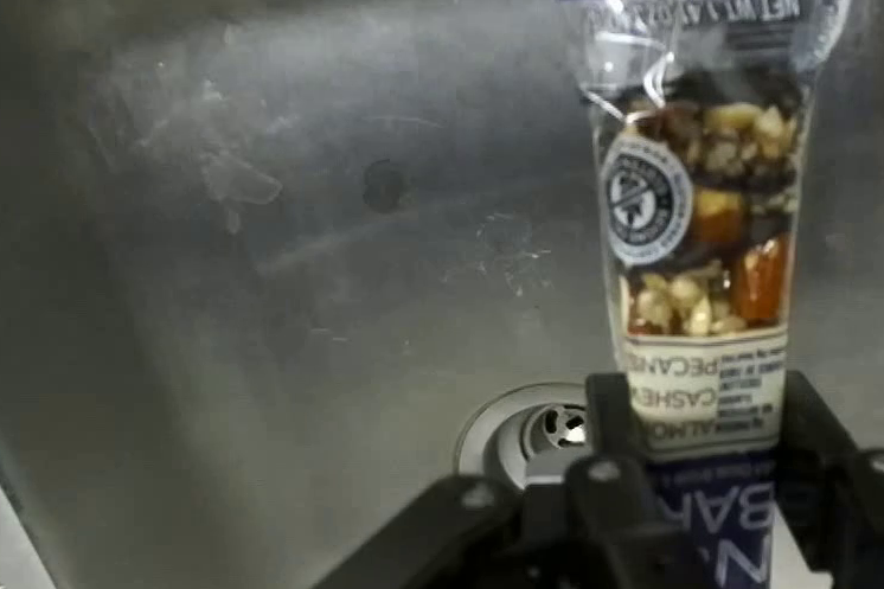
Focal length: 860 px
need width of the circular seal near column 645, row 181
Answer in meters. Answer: 0.014 m
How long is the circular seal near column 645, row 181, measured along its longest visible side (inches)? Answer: Probably 0.8 in.
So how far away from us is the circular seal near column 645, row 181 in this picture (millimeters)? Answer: 130 mm from the camera.
